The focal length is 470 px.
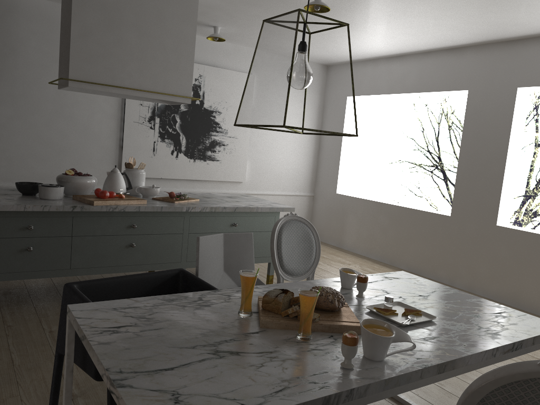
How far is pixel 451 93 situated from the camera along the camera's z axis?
493 centimetres

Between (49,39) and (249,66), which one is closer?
(49,39)

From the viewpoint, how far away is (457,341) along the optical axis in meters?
1.67

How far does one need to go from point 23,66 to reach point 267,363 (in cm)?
418

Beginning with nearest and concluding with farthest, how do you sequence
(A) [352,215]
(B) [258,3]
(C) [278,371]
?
1. (C) [278,371]
2. (B) [258,3]
3. (A) [352,215]

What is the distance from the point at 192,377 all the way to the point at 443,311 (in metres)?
1.21

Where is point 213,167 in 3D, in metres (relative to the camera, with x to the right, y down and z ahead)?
(-0.67, -0.41, 5.59)

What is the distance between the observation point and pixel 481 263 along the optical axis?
447 cm

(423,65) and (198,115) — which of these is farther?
(198,115)

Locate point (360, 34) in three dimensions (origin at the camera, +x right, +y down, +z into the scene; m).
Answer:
(0.88, -1.63, 4.53)

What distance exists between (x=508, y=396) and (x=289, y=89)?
97 centimetres

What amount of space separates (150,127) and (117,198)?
2.00m

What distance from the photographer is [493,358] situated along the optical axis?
165 centimetres

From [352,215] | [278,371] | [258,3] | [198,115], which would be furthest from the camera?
[352,215]

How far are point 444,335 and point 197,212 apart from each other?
222cm

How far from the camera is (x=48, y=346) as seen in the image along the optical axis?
2.58 m

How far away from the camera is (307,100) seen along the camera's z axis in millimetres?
6252

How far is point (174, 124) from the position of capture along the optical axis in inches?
206

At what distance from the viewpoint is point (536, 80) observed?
13.3ft

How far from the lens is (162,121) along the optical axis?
16.9 ft

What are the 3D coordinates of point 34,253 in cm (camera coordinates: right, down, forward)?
(-149, 33, 296)

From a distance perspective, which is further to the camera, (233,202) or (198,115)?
(198,115)

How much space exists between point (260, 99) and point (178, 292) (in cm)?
110
